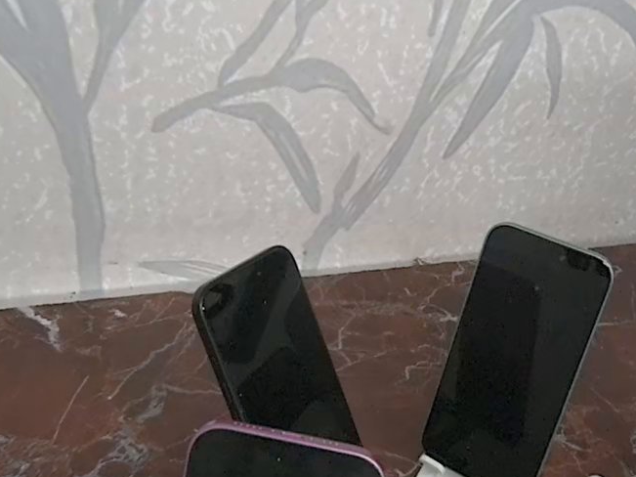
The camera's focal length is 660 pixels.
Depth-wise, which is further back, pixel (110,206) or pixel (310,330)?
pixel (110,206)
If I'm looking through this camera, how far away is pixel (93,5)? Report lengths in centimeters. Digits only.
48.0
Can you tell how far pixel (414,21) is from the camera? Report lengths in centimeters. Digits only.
57.0
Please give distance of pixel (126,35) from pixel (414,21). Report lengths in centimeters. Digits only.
24.1
